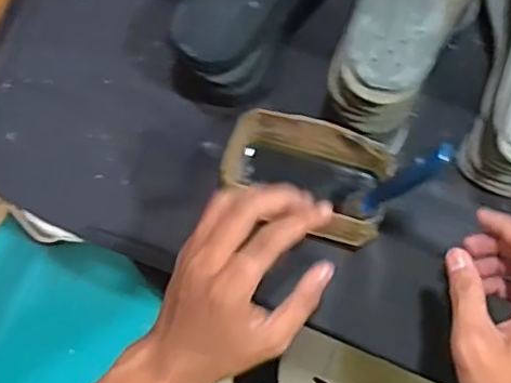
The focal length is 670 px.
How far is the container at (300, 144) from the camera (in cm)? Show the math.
Edges: (219, 164), (377, 225)
Actual span ≈ 13.7 cm
Span in pixels = sqrt((377 - 219)^2 + (225 - 164)^2) = 169 px
Distance from the camera = focal length * actual span / span in pixels = 670 * 13.7 / 169 = 54.3 cm
